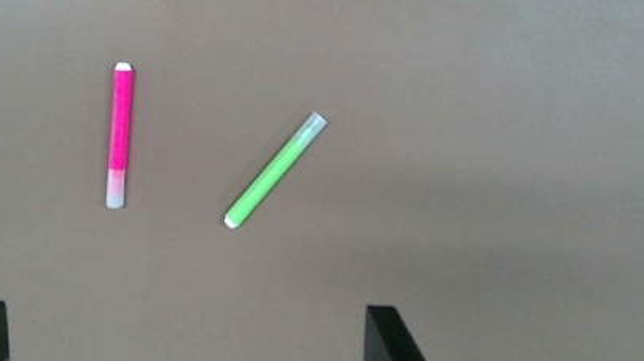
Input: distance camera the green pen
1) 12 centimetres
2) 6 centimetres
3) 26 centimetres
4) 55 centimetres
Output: 4
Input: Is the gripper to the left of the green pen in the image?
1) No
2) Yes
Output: 2
